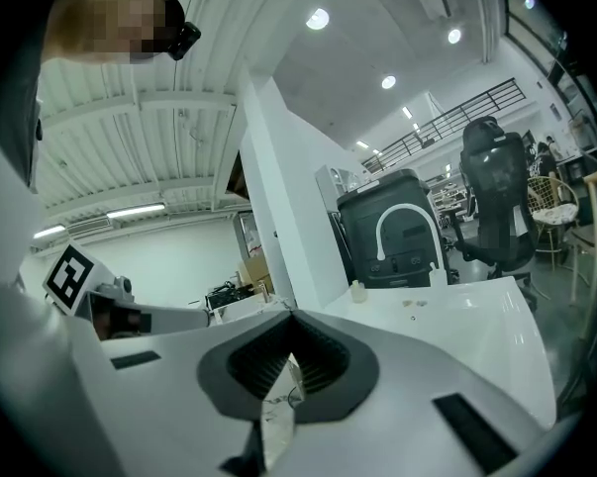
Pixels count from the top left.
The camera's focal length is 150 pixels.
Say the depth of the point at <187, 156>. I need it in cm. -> 187cm
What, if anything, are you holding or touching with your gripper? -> A shiny, crumpled silvery item
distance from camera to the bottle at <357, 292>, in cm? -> 63cm
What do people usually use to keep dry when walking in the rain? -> An umbrella or raincoat
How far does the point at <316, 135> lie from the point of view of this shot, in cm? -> 266cm
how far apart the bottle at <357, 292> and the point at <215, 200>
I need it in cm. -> 352cm
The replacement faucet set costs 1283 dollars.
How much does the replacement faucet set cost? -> 1283 dollars
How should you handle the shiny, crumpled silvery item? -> Grip it lightly but securely, since it looks thin and could tear or slip.
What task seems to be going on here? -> You seem to be picking up or moving a shiny, crumpled silvery item near a white sink or basin.
